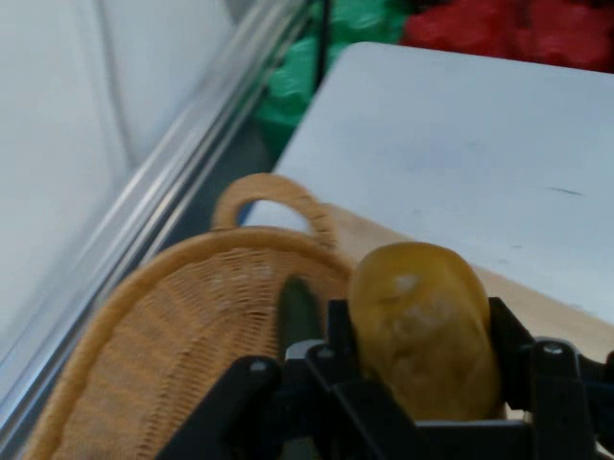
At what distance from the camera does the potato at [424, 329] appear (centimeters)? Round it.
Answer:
15 cm
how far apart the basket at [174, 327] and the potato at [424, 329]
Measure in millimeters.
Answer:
398 mm
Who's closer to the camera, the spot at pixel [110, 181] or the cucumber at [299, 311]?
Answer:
The cucumber at [299, 311]
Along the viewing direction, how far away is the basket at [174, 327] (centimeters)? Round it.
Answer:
51 cm
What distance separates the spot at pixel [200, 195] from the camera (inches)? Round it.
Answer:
30 in
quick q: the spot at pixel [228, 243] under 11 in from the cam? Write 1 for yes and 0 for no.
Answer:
0
